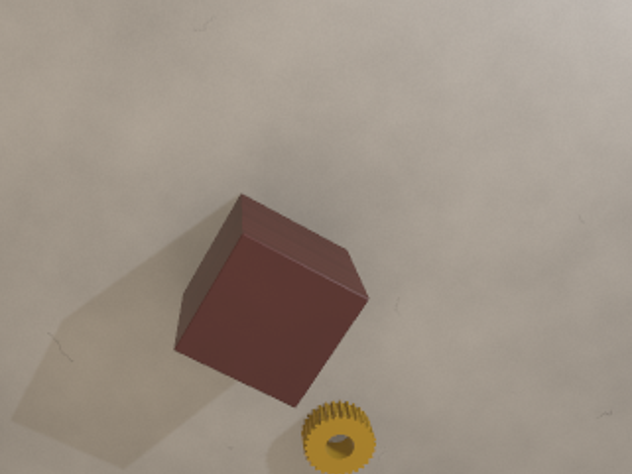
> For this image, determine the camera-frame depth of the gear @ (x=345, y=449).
27.9 centimeters.
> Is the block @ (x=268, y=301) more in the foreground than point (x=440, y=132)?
Yes.
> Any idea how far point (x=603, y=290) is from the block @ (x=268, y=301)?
14.0 centimeters.
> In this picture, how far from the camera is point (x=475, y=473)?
29.8 centimeters.
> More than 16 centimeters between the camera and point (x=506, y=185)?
Yes.
